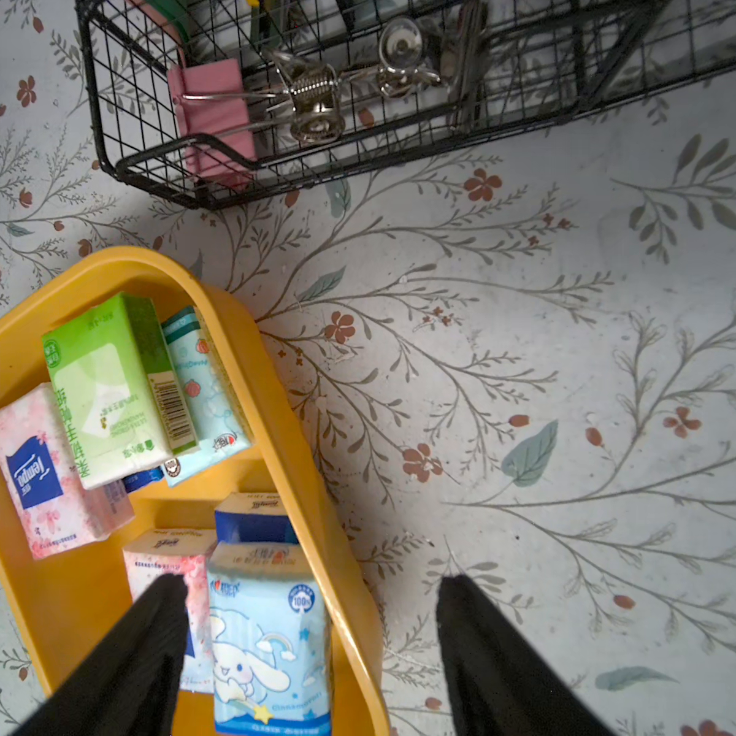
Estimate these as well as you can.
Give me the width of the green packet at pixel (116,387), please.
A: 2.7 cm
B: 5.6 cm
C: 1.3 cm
B
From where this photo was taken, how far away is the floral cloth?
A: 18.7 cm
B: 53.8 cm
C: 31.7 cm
A
